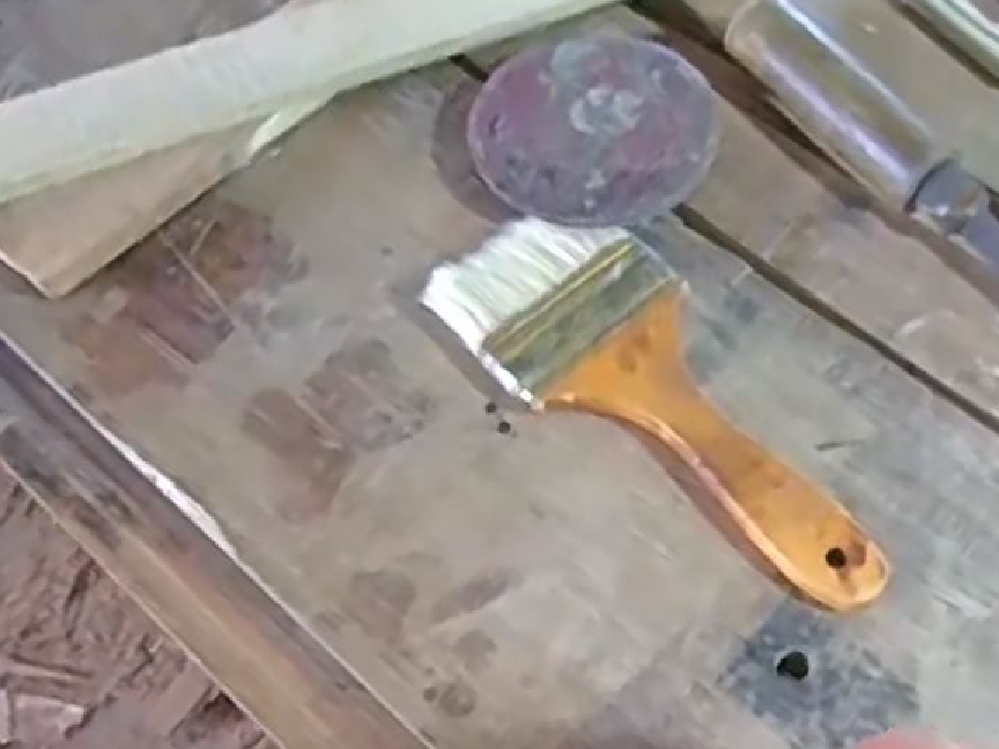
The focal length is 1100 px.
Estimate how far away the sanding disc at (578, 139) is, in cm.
42.7
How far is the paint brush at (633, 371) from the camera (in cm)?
37.4
